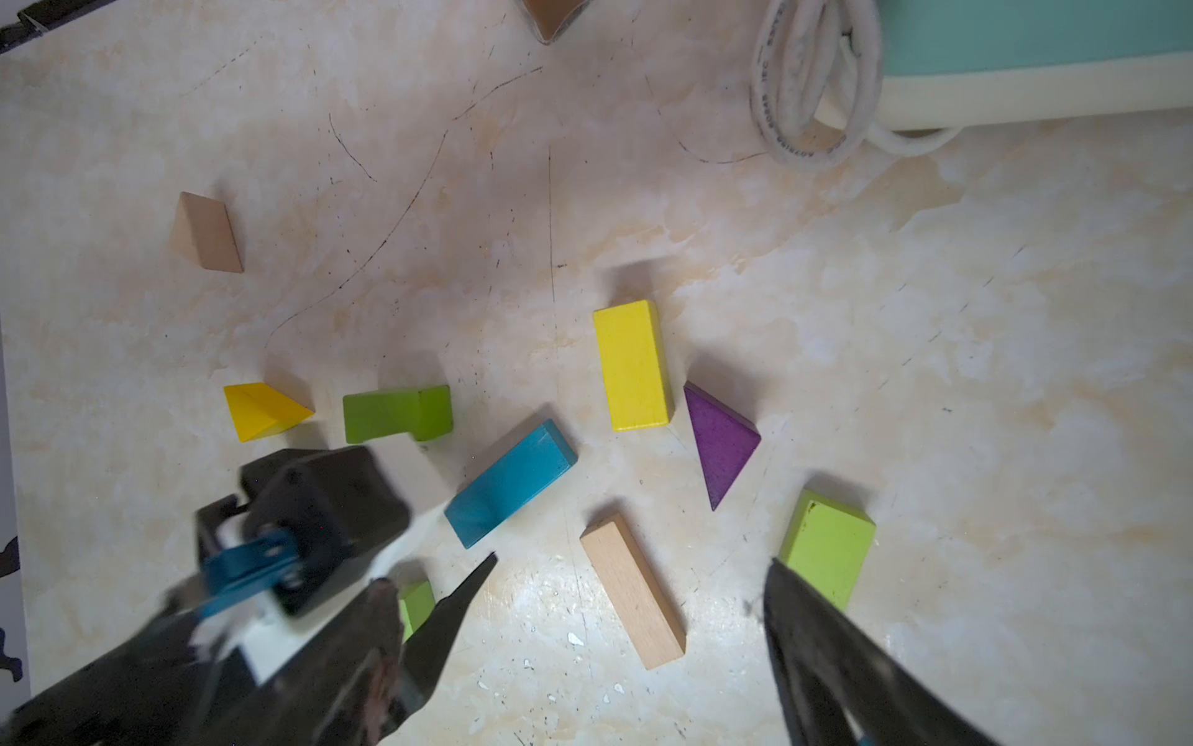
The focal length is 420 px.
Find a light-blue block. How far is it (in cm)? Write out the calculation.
Location: (536, 462)
Edge pixels: (493, 465), (525, 503)
Size in pixels = sqrt((525 - 493)^2 + (503 - 465)^2) = 50 px
Physical size: about 2.9 cm
Depth = focal length * physical size / size in pixels = 420 * 2.9 / 50 = 24.4 cm
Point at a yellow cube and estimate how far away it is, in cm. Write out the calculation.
Location: (635, 384)
Edge pixels: (602, 371), (664, 361)
Size in pixels = sqrt((664 - 602)^2 + (371 - 361)^2) = 63 px
Physical size: about 3.2 cm
Depth = focal length * physical size / size in pixels = 420 * 3.2 / 63 = 21.3 cm
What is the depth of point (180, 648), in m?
0.142
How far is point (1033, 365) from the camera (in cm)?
18.7
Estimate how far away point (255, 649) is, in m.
0.151
